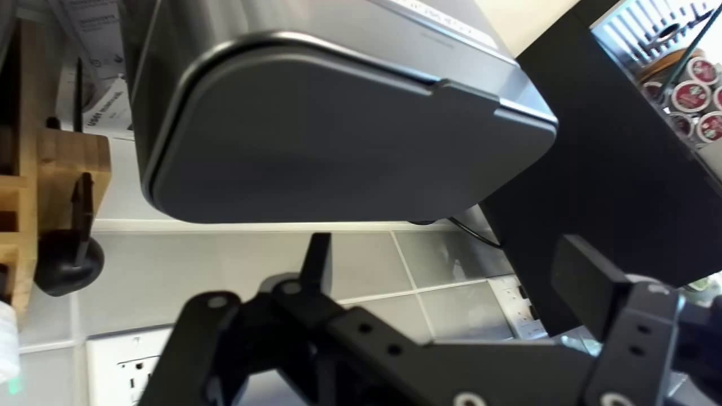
Between the point at (125, 249) and the flat dark grey metal lid at (350, 146), the distance is 29.5 cm.
Looking at the point at (125, 249) and the flat dark grey metal lid at (350, 146), what sits nearer the lens is the flat dark grey metal lid at (350, 146).
Seen from the camera, the point at (558, 255) lies at a depth of 15.7 cm.
